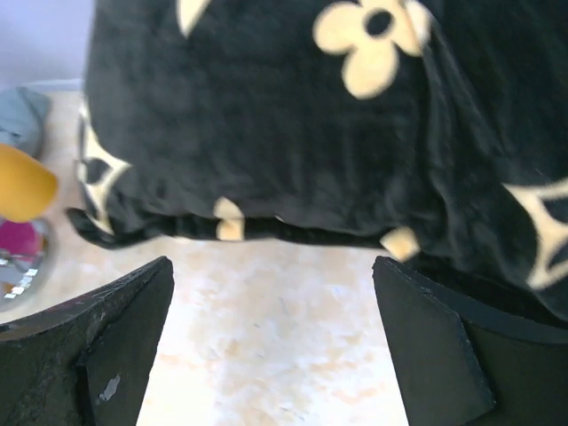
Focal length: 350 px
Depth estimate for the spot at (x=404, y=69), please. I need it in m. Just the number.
0.282
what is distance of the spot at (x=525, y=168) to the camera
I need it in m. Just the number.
0.278
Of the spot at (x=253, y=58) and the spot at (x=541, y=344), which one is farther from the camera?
spot at (x=253, y=58)
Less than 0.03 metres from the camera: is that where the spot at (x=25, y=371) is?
no
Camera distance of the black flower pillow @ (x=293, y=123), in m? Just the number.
0.314
